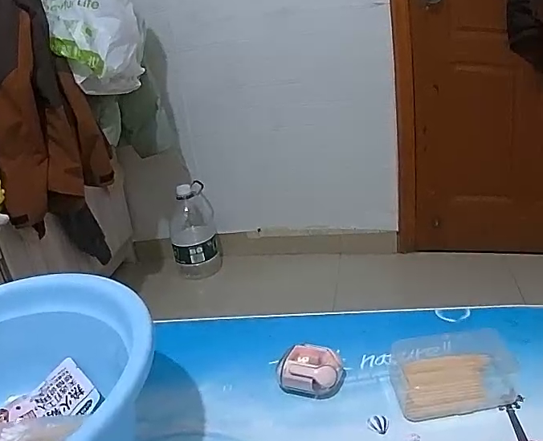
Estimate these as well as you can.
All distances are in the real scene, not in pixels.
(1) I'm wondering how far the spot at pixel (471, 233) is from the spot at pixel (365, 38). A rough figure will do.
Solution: 2 ft
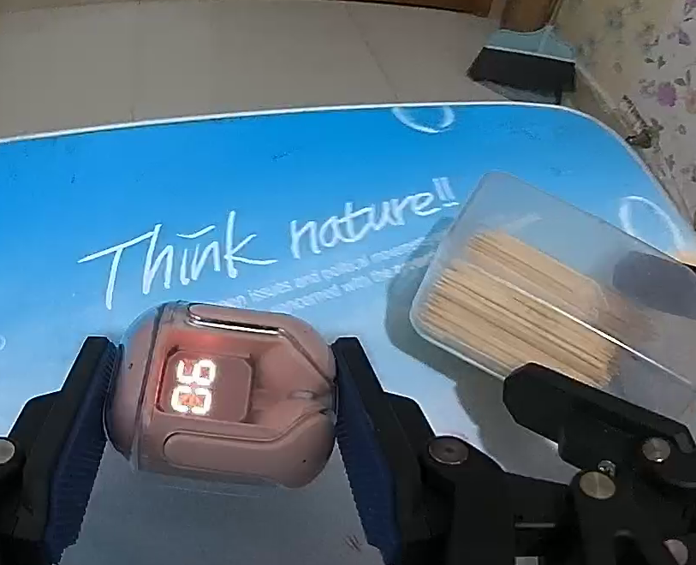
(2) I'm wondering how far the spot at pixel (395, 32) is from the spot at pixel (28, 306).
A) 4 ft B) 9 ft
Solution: A
